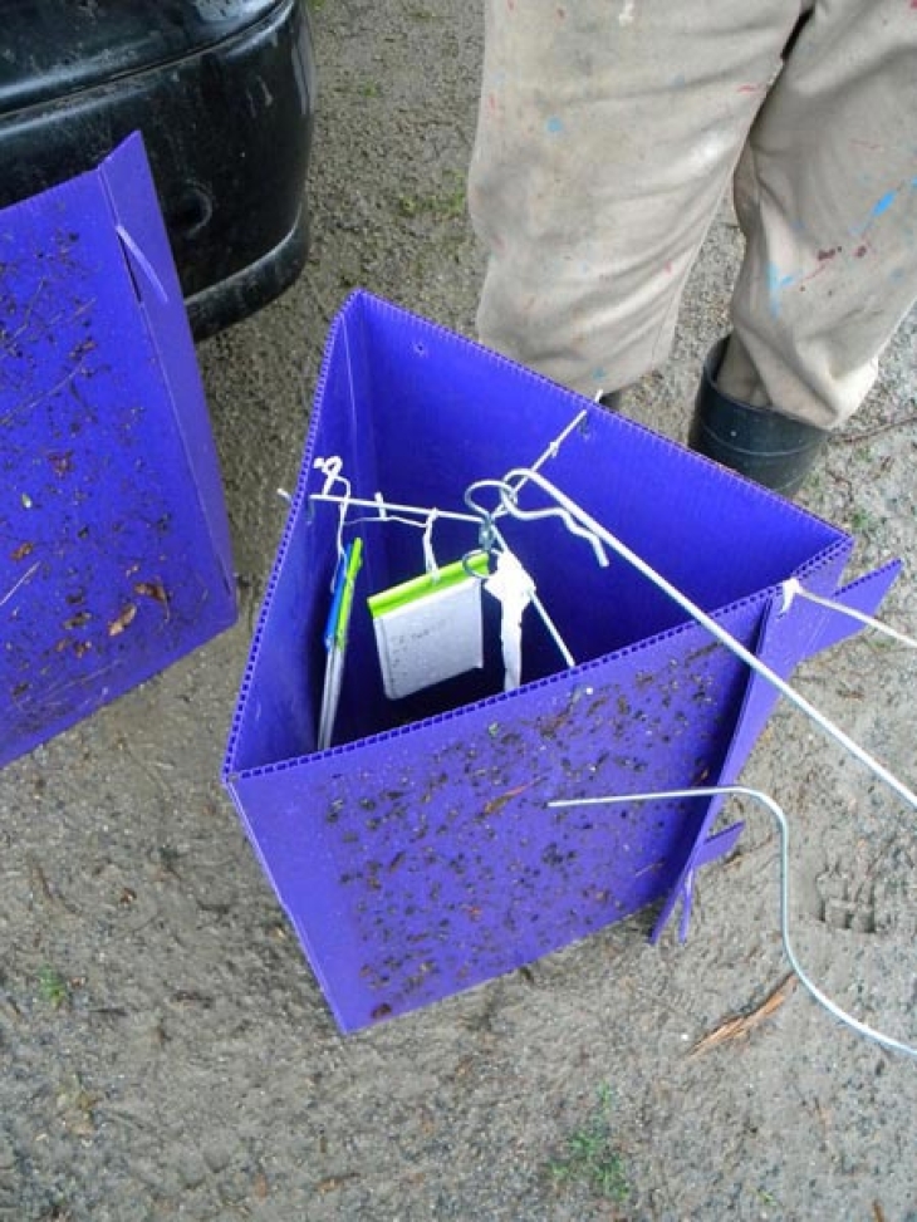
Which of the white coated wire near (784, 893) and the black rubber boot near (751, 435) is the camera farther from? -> black rubber boot
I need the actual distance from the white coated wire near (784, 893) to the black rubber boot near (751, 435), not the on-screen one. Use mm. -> 451
